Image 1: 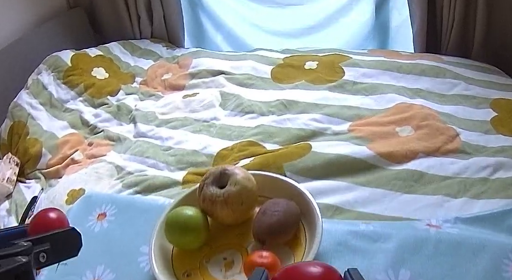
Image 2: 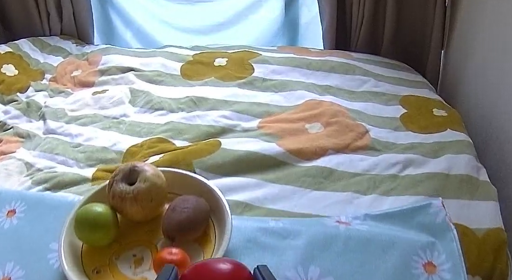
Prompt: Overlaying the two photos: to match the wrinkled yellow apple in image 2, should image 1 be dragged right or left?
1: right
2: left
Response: 2: left

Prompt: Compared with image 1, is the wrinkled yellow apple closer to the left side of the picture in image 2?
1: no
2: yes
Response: 2: yes

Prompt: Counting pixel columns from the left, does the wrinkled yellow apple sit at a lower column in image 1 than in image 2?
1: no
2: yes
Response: 1: no

